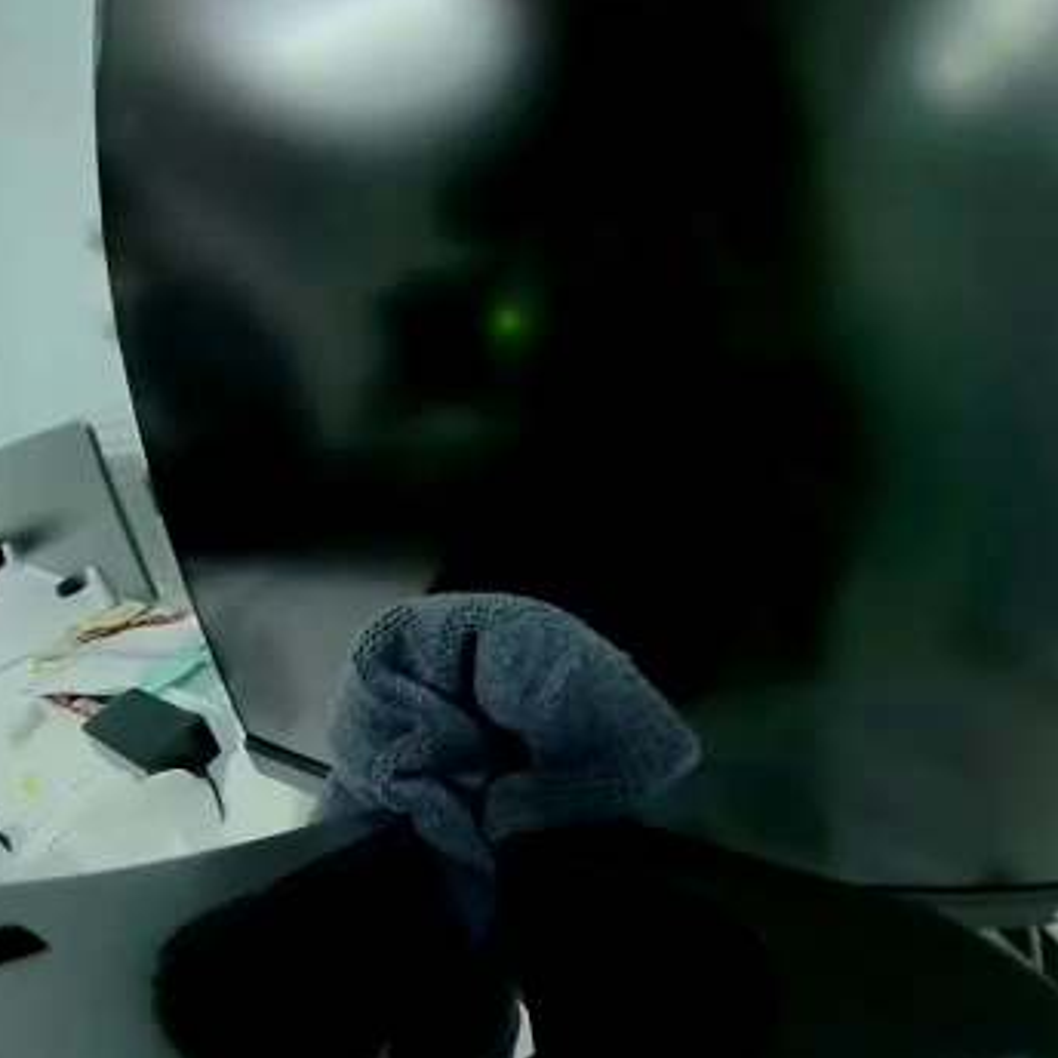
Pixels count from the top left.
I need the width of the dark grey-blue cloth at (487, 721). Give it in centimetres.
7.4 centimetres
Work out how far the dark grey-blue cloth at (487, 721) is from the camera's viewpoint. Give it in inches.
3.7 inches
